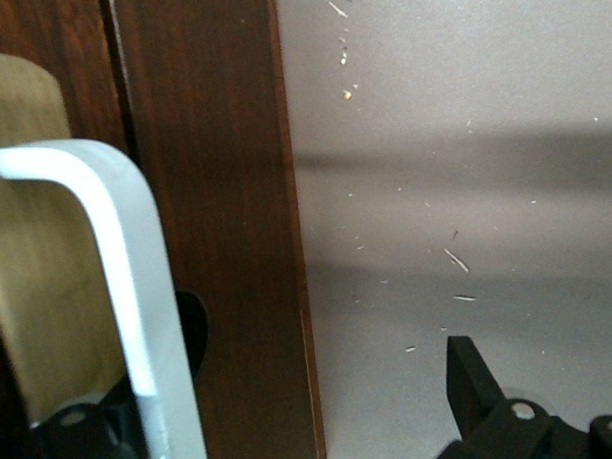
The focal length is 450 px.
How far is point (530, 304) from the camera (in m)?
0.234
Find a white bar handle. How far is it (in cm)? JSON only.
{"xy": [122, 272], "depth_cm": 10.1}
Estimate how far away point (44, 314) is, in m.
0.115
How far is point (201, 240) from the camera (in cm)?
17.7
